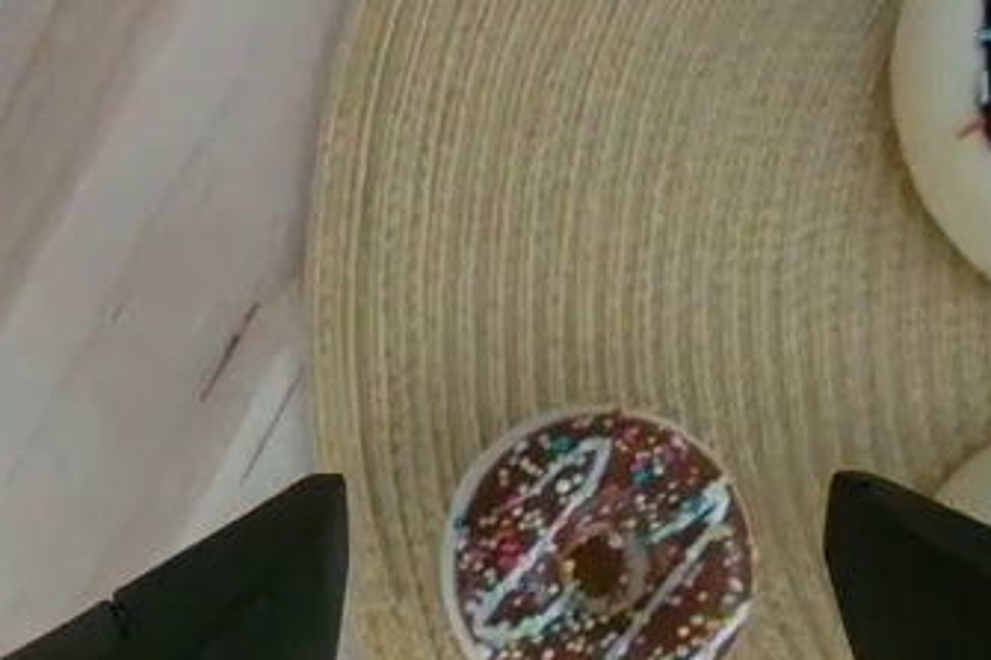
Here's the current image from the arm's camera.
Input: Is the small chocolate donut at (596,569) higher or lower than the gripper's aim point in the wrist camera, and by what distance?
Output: down: 2.2 cm
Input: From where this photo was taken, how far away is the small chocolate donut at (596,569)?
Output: 14.0 cm
